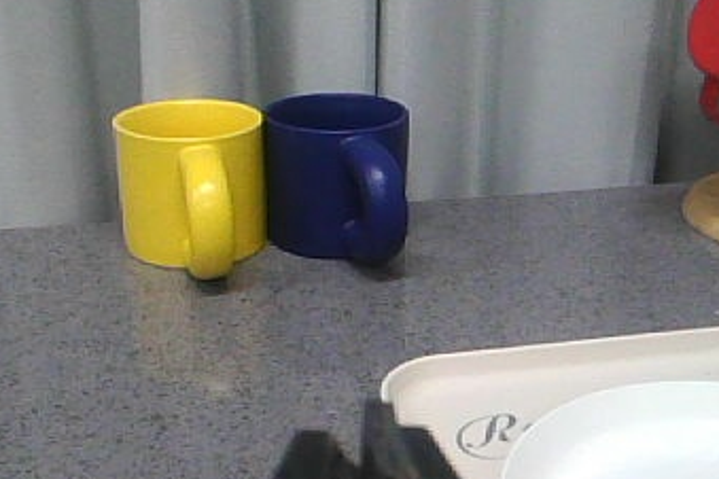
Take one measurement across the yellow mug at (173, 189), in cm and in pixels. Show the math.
True size ≈ 8.2 cm
Edge pixels: (121, 191), (261, 187)
Size in the image = √((261 − 121)² + (191 − 187)²) = 140 px
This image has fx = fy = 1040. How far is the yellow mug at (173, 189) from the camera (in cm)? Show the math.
Distance from the camera = focal length × true size ÷ size in the image = 1040 × 8.2 ÷ 140 = 60.9 cm
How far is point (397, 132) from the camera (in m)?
0.614
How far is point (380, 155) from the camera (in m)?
0.582
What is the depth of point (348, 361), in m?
0.512
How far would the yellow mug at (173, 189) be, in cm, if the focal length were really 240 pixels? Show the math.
Distance from the camera = focal length × true size ÷ size in the image = 240 × 8.2 ÷ 140 = 14.1 cm
